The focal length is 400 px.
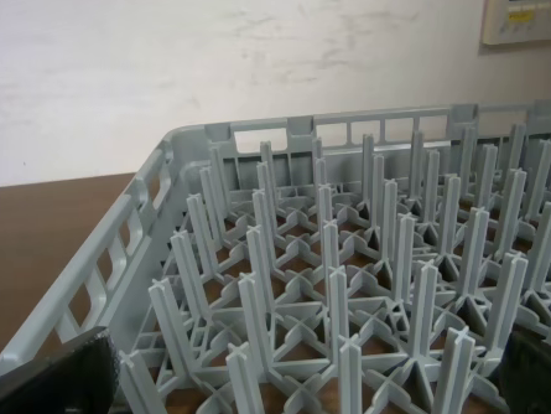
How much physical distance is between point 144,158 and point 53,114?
13.4cm

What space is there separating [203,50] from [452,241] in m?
0.41

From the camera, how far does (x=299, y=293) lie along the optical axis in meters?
0.34

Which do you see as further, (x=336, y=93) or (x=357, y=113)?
(x=336, y=93)

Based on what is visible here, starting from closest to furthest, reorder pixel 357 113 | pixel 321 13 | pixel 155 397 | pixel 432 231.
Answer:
pixel 155 397 → pixel 432 231 → pixel 357 113 → pixel 321 13

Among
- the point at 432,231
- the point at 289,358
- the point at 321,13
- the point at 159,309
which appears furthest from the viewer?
the point at 321,13

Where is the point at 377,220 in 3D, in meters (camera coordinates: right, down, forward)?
(0.105, 0.013, 0.406)

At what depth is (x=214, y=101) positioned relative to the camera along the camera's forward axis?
0.59m

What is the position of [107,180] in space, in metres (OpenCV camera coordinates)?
(-0.251, -0.040, 0.624)

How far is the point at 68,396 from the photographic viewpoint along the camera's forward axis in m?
0.08

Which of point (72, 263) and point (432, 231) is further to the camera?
point (432, 231)

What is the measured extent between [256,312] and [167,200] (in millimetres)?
198

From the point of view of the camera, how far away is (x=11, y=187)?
25.13 inches

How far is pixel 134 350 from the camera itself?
0.30 m

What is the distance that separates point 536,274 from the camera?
310 mm

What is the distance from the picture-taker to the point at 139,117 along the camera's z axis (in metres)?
0.60

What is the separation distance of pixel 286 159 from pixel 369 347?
0.27m

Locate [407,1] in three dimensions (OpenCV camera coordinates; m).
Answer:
(0.184, -0.284, 0.537)

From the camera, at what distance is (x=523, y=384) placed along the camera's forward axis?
8.2 centimetres

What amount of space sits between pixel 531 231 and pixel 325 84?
1.129 ft

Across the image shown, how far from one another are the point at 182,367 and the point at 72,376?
0.653 ft

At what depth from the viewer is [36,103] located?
58.9 cm

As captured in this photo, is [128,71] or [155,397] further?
[128,71]
